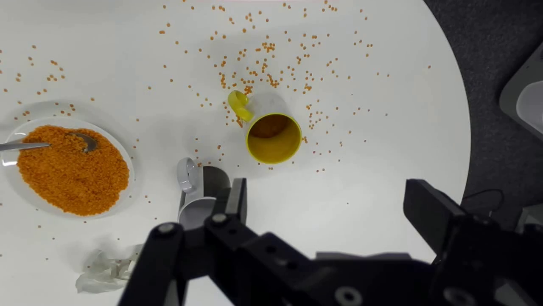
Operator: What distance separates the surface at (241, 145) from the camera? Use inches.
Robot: 20 inches
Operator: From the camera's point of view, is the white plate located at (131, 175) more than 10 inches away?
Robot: yes
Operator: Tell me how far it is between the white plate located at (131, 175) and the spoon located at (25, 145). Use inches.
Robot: 6 inches
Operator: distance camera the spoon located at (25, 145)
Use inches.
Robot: 17 inches
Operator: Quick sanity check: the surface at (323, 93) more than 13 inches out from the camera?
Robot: yes
